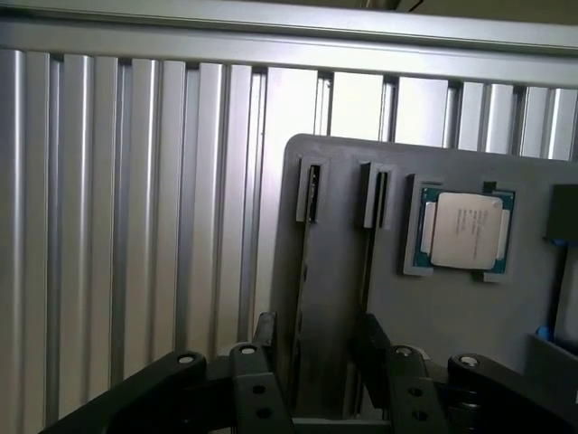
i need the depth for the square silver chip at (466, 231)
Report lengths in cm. Looks like 20 centimeters.
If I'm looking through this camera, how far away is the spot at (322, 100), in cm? Looks like 22 centimeters.
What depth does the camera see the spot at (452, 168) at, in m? 0.21 meters or so.
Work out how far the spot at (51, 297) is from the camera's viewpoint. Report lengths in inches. Roughly 9 inches from the viewpoint.
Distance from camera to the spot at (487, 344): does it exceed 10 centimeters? yes
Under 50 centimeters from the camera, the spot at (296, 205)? yes
